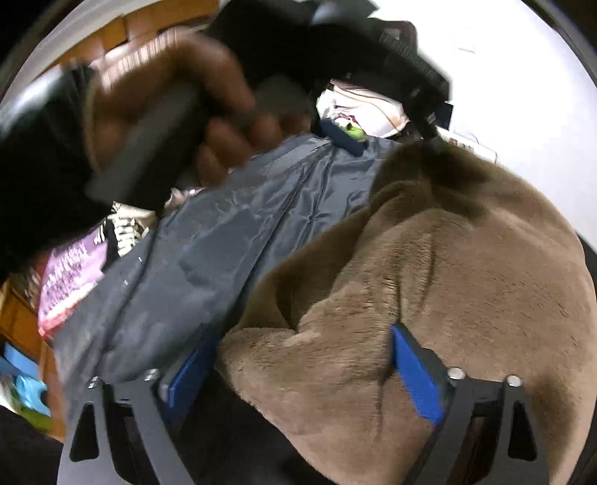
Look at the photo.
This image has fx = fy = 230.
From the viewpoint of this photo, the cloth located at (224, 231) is 27.1 cm away.
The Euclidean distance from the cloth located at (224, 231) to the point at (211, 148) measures 18.8 cm.
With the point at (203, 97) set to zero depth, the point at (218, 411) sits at 6.2 cm.
